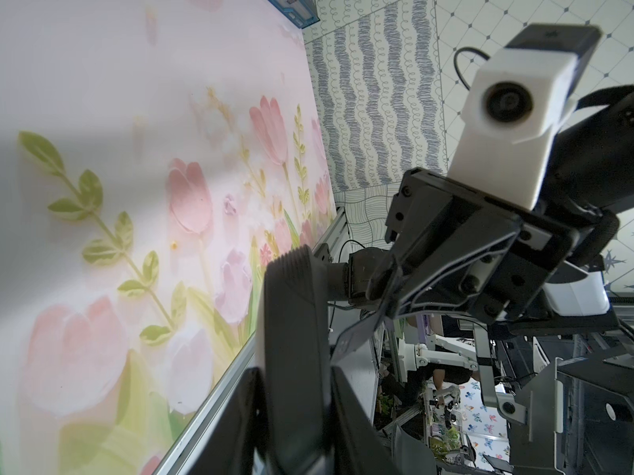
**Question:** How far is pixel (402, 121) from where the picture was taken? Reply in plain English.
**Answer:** The distance between the lens and pixel (402, 121) is 0.655 meters.

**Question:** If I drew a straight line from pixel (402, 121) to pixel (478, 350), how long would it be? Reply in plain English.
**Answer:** The distance separating pixel (402, 121) and pixel (478, 350) is roughly 0.591 meters.

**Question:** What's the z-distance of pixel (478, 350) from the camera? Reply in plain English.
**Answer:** The depth of pixel (478, 350) is 0.755 meters.

